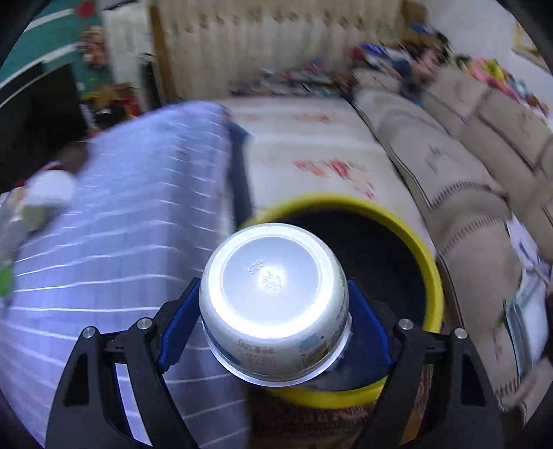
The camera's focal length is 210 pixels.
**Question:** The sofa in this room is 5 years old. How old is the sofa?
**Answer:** 5 years old

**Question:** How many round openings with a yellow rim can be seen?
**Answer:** There is one round opening with a yellow rim.

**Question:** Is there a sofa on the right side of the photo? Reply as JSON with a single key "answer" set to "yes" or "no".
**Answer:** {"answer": "yes"}

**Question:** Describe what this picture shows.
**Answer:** A black gripper with blue inner pads holds a round white object in a living space, with a cloth-covered surface on the left and cushioned seating on the right.

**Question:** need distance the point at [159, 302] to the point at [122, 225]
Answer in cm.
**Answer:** 10 cm

